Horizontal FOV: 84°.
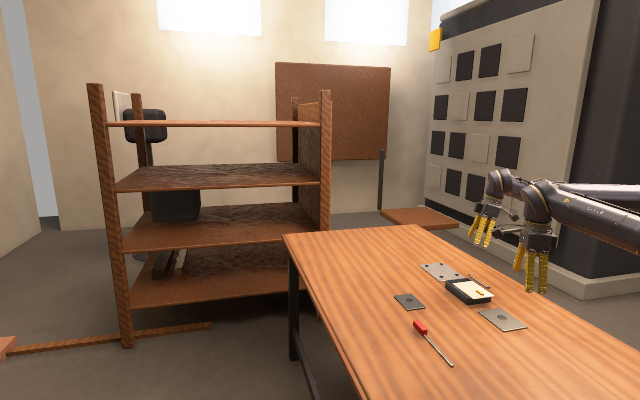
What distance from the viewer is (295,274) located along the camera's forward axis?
2152mm

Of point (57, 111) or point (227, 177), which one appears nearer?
point (227, 177)

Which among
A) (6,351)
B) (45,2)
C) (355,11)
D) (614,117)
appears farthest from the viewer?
(355,11)

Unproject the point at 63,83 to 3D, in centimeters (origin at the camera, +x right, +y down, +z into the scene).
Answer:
(-319.1, -144.9, 439.9)

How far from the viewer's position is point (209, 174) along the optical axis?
8.978 feet

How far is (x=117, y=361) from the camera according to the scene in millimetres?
2275

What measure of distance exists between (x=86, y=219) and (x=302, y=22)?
158.63 inches

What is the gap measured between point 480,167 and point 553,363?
3.45 metres

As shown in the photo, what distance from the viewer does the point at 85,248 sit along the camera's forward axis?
4.17 m

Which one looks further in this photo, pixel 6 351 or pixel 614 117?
pixel 614 117

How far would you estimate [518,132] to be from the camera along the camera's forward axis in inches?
141.70

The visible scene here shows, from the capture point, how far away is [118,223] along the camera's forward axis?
221.4 centimetres

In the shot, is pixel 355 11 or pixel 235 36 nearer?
pixel 235 36

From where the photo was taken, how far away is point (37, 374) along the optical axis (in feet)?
7.07

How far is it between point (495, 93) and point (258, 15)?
10.476ft

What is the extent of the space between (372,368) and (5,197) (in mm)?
4813

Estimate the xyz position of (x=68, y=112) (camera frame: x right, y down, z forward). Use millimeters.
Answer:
(-3188, -1109, 4482)

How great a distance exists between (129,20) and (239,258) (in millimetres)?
3471

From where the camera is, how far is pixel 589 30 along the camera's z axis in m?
2.87

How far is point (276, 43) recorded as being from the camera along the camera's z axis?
4.93 m

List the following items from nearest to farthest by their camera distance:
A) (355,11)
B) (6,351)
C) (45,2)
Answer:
(6,351) → (45,2) → (355,11)

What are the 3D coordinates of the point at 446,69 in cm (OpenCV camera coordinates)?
(166.7, -171.9, 465.8)

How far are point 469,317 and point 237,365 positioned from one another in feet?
5.17
